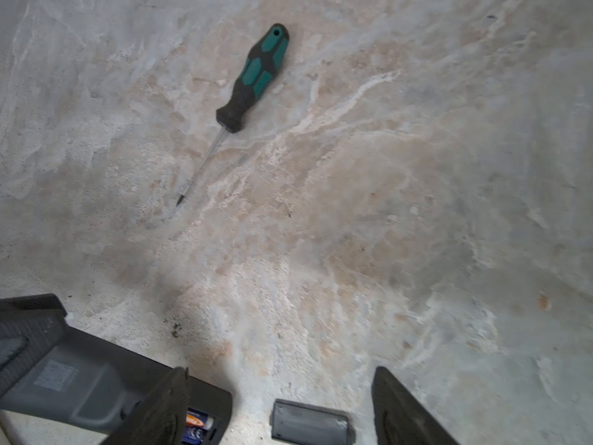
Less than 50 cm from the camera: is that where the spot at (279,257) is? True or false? True
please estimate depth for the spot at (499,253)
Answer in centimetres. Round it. About 18 cm
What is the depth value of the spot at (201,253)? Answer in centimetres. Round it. About 21 cm
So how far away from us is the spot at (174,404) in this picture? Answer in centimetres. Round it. About 7 cm
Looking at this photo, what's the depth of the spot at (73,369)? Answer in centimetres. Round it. About 13 cm
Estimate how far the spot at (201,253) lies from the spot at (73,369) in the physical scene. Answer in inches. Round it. About 4 in
